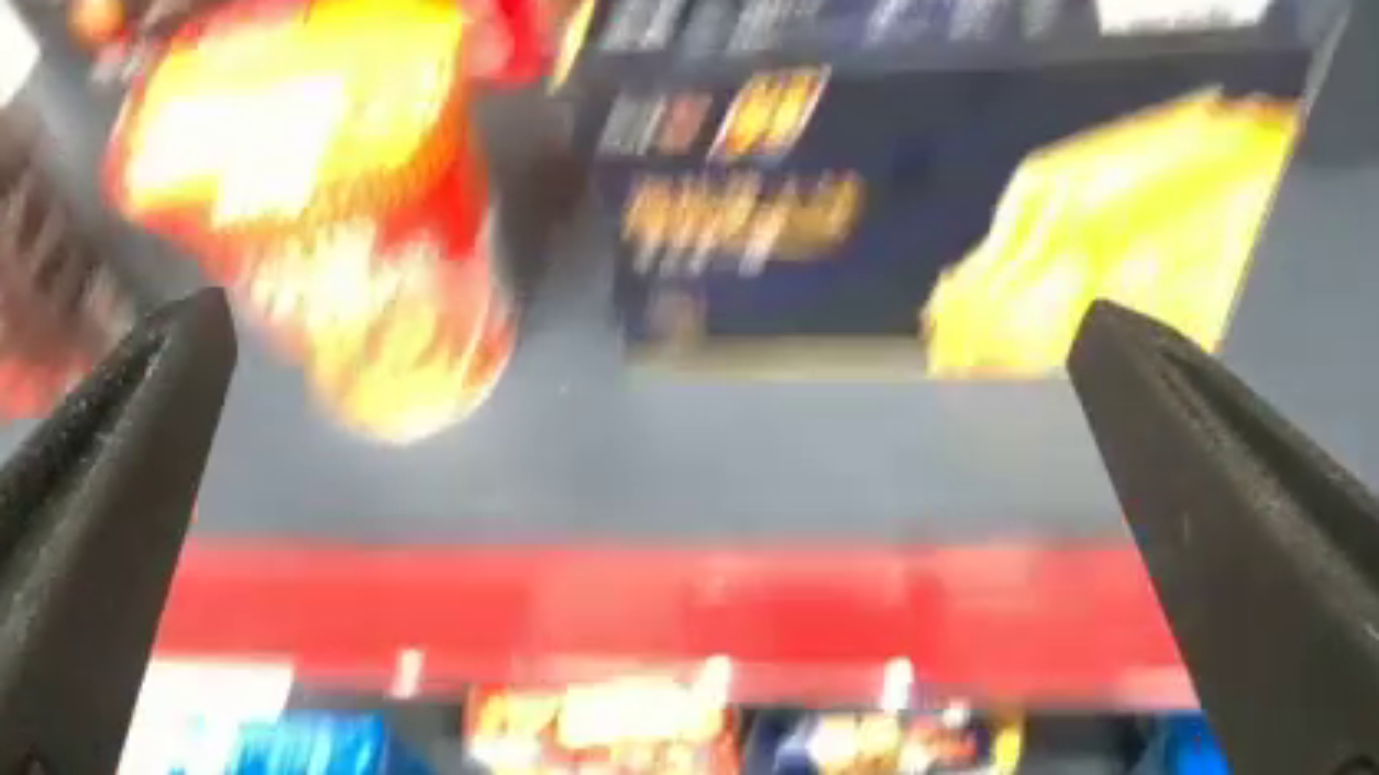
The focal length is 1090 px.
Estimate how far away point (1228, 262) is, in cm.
25.7
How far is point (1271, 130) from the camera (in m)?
0.228
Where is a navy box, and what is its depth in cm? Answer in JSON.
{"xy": [915, 153], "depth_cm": 24.8}
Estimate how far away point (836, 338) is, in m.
0.300
